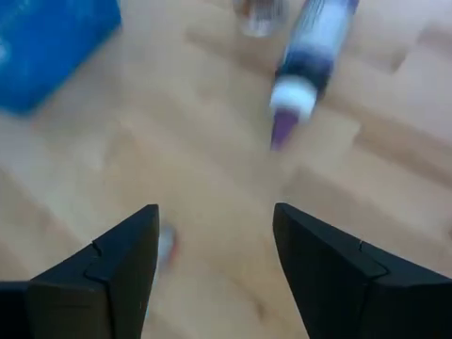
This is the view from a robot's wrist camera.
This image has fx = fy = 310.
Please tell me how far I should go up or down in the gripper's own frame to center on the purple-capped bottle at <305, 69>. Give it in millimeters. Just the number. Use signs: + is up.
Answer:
48
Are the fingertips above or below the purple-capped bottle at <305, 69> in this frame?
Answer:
Below.
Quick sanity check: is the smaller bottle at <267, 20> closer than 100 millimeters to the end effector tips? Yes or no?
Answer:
No.
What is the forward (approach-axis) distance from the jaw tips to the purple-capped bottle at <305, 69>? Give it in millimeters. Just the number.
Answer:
103
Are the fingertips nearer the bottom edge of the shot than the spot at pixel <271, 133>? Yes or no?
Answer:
Yes.
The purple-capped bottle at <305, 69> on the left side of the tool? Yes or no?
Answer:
No.
